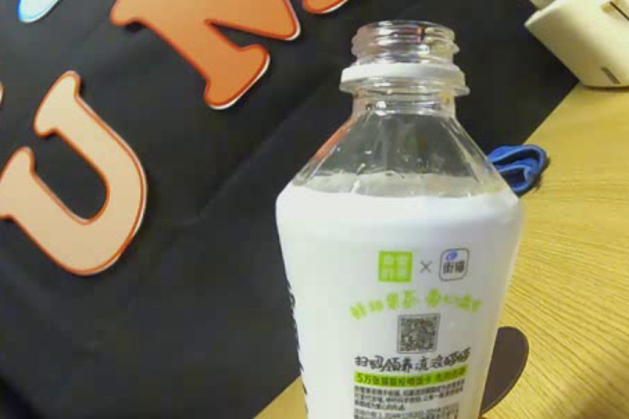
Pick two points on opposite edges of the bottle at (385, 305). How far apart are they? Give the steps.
Physical span ≈ 4.8 cm
Endpoints: (294, 315), (505, 292)
Apparent span = sqrt((505 - 294)^2 + (315 - 292)^2) = 212 px
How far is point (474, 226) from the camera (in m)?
0.084
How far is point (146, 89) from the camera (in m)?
0.578
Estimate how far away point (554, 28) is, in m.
0.517
